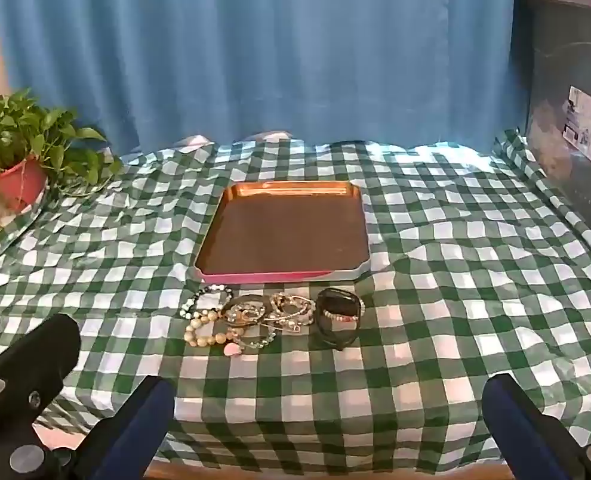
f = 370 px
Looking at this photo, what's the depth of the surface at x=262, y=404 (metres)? I'd estimate 0.356 m.
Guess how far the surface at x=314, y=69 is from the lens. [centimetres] It's 69.8 cm away.
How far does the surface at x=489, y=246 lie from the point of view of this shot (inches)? About 20.6 in from the camera.
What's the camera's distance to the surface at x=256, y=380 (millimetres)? The depth is 380 mm.
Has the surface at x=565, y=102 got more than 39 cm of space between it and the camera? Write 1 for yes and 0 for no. 1
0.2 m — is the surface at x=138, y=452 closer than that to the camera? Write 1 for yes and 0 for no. 1
